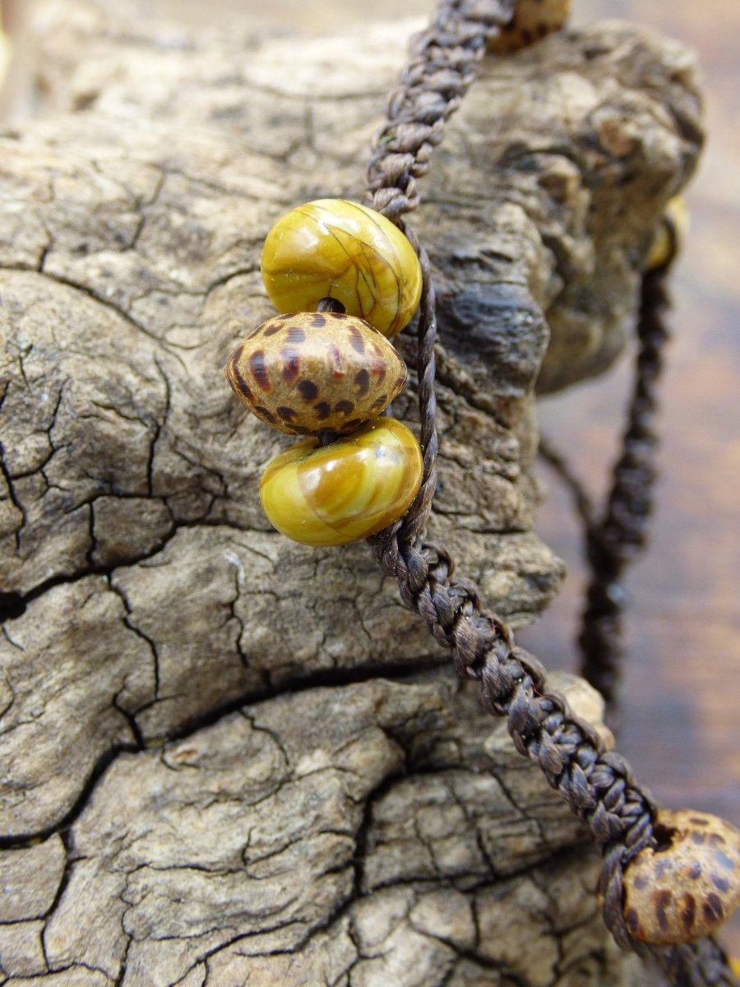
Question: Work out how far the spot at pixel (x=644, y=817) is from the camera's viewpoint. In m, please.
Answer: 0.073 m

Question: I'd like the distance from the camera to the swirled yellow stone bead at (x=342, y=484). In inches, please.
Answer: 2.6 in

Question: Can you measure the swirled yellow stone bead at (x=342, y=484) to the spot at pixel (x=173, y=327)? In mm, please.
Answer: 21 mm

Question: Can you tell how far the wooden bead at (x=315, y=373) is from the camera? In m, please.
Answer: 0.065 m

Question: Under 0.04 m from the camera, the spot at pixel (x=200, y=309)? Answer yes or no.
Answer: no

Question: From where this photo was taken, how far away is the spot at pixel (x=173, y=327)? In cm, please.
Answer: 7.9 cm

